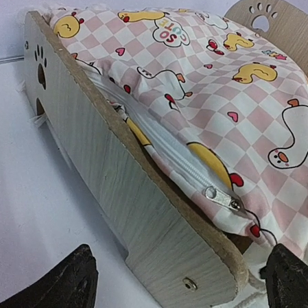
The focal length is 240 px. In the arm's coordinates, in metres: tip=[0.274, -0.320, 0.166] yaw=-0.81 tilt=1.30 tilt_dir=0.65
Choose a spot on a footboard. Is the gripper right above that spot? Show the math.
Footboard: at (108, 178)
Where the gripper would land: (126, 301)
Offset right in the image: about -0.040 m
Offset up in the image: about 0.073 m
Image right, in the arm's axes = (cos(yaw), sin(yaw)) = (cos(-0.81), sin(-0.81)) = (0.689, -0.724)
Image up, in the arm's axes = (-sin(yaw), cos(yaw)) = (0.724, 0.689)
Move = offset right * image right + offset up * image up = -0.040 * (0.689, -0.724) + 0.073 * (0.724, 0.689) = (0.025, 0.079) m
Goal = tip + move = (0.274, -0.320) + (0.025, 0.079) = (0.299, -0.241) m
Length of the move = sqrt(0.025^2 + 0.079^2) = 0.083 m
Lined up (within 0.02 m)? 0.083 >= 0.02, so no
